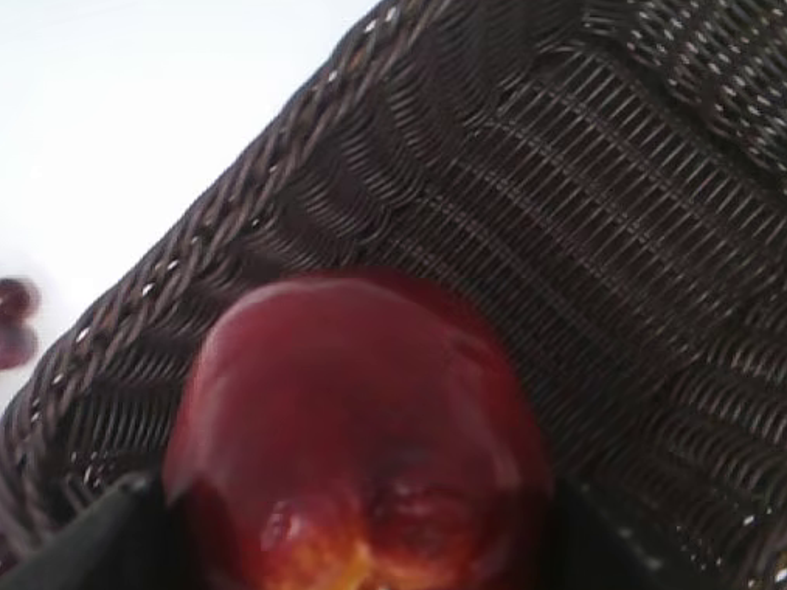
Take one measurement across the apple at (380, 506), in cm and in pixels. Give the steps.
Physical size ≈ 5.5 cm
Edge pixels: (164, 476), (541, 529)
Apparent size = √((541 − 164)² + (529 − 476)²) = 381 px
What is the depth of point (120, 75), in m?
0.314
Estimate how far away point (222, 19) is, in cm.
31.3
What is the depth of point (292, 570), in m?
0.098
